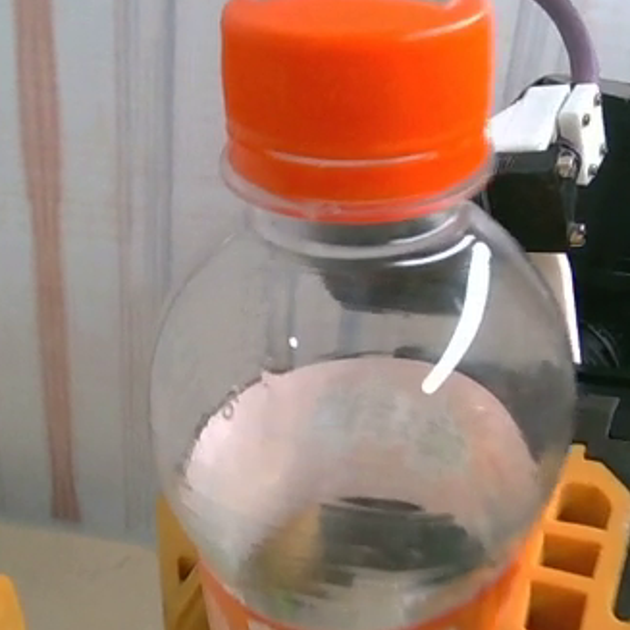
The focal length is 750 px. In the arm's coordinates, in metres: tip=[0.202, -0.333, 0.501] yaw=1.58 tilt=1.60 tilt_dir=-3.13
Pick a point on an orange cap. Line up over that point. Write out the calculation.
Orange cap: pixel (355, 79)
Going straight down, the gripper lands at: (339, 598)
Gap right in the image ≈ -0.003 m
Gap up in the image ≈ 0.006 m
Image right, in the arm's axes = (cos(yaw), sin(yaw)) = (cos(1.58), sin(1.58)) = (-0.009, 1.000)
Image up, in the arm's axes = (-sin(yaw), cos(yaw)) = (-1.000, -0.009)
Move = gap right · image right + gap up · image up = -0.003 · (-0.009, 1.000) + 0.006 · (-1.000, -0.009) = (-0.006, -0.003) m
Goal = tip + move = (0.202, -0.333) + (-0.006, -0.003) = (0.196, -0.336) m
Length of the move = √((-0.006)² + (-0.003)²) = 0.007 m
Lined up before moving (within 0.02 m)? 0.007 < 0.02, so yes
